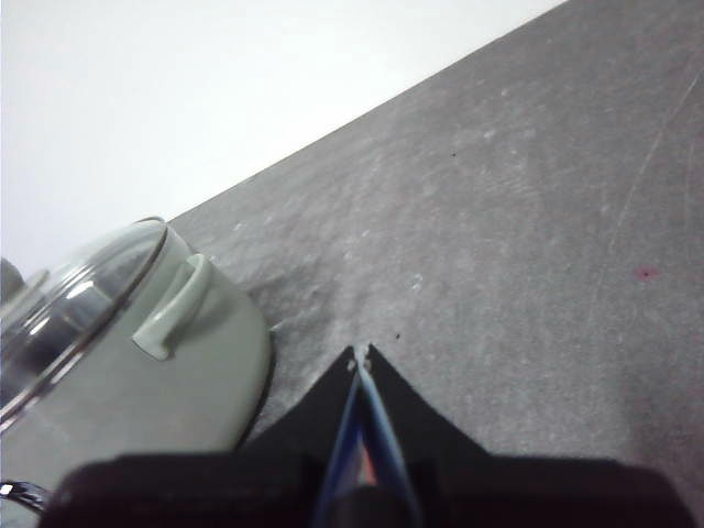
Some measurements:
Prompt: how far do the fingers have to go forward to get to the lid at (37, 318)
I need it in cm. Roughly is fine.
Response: about 23 centimeters

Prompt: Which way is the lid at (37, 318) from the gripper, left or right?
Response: left

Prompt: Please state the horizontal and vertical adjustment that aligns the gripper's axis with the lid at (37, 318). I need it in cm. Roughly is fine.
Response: left by 25 centimeters and down by 11 centimeters

